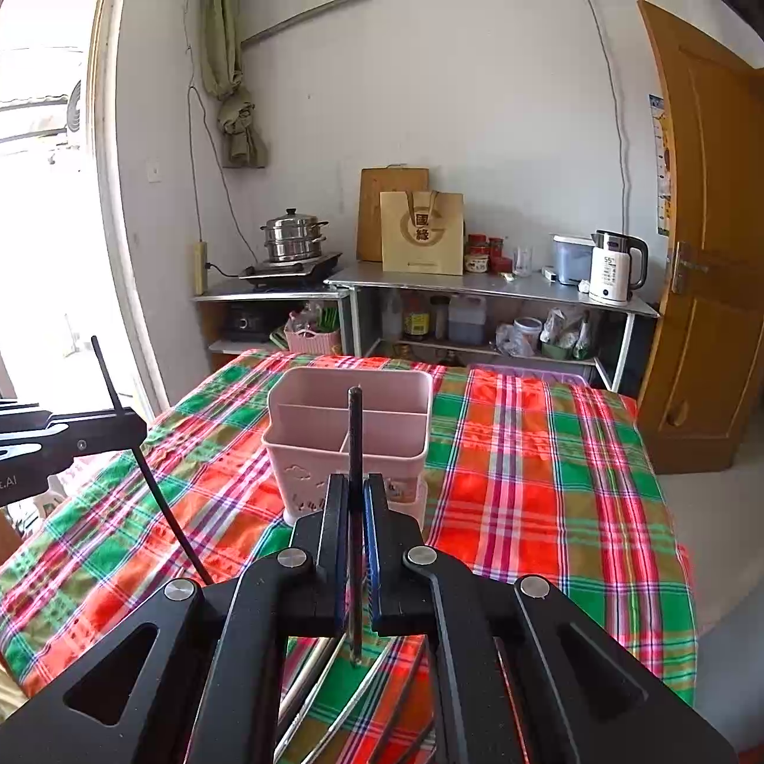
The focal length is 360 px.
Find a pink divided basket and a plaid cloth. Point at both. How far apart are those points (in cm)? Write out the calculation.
Pink divided basket: at (306, 436), depth: about 35.2 cm
Plaid cloth: at (541, 481), depth: about 38.2 cm
Offset across the image: about 27.9 cm
Depth offset = 38.2 - 35.2 = 3.0 cm
Distance = sqrt(offset across the image^2 + depth offset^2) = sqrt(27.9^2 + 3.0^2) = 28.1 cm
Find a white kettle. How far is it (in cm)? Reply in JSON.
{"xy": [610, 282], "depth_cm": 90.4}
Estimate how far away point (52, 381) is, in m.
2.53
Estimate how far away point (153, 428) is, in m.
0.54
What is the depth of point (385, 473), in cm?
29.6
